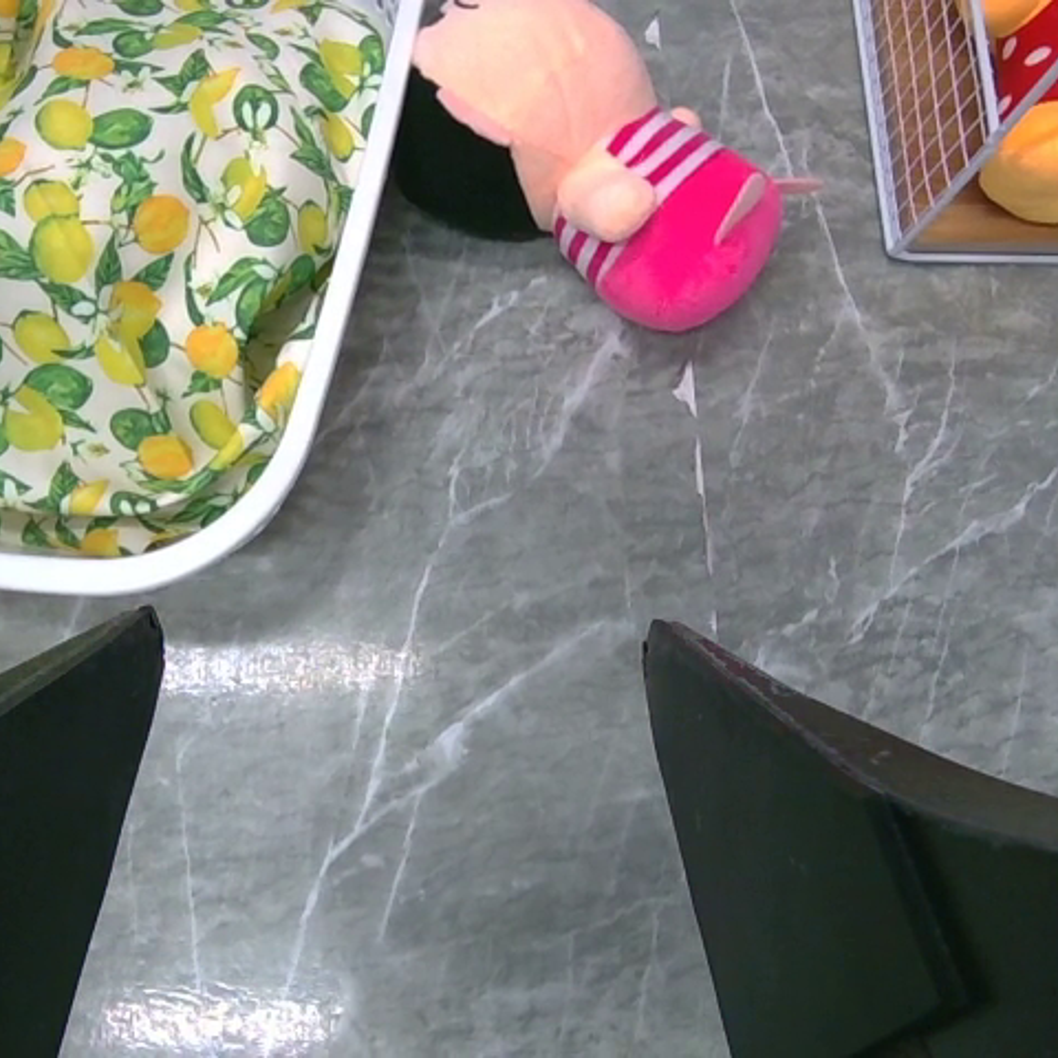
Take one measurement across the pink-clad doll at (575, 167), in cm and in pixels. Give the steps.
Actual size ≈ 6.9 cm
Opposite edges: (531, 212), (654, 89)
Size in pixels = √((654 − 531)² + (212 − 89)²) = 174 px
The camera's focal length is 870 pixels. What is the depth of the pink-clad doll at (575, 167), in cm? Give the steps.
Distance = focal length × actual size ÷ size in pixels = 870 × 6.9 ÷ 174 = 34.5 cm
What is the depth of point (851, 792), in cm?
7.6
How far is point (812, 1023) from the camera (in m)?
0.084
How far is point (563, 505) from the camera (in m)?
0.378
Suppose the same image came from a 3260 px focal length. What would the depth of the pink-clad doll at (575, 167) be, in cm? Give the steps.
Distance = focal length × actual size ÷ size in pixels = 3260 × 6.9 ÷ 174 = 129.3 cm
